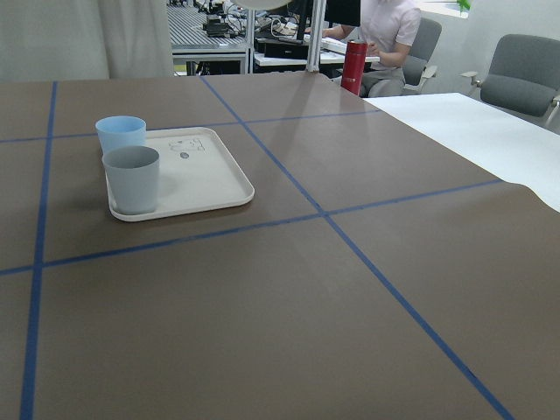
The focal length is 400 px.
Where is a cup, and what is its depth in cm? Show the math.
Pixel: (143, 161)
Opposite edges: (130, 146), (130, 213)
Span in the image = 213 - 146 = 67 px
True span ≈ 9.9 cm
Distance = focal length * true span / span in the image = 400 * 9.9 / 67 = 59.1 cm
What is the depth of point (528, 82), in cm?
244.8
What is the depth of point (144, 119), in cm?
91.4
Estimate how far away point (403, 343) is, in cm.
43.3
